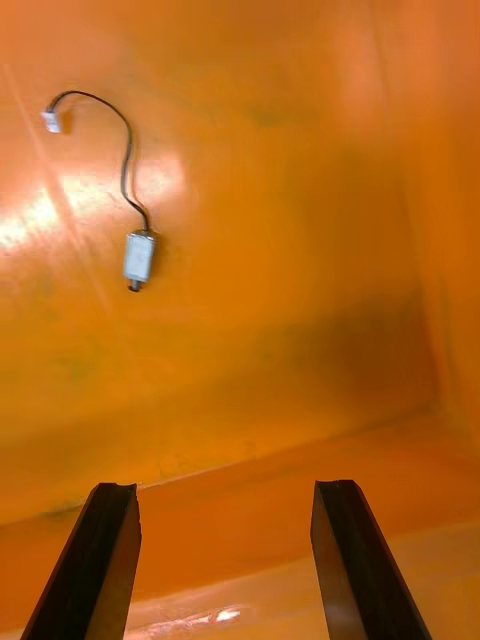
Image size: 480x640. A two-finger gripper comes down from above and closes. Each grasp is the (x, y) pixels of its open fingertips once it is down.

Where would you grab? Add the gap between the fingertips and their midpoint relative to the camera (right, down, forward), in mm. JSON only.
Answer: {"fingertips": [[106, 256], [178, 267]], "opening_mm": 34, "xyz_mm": [-41, -23, 184]}

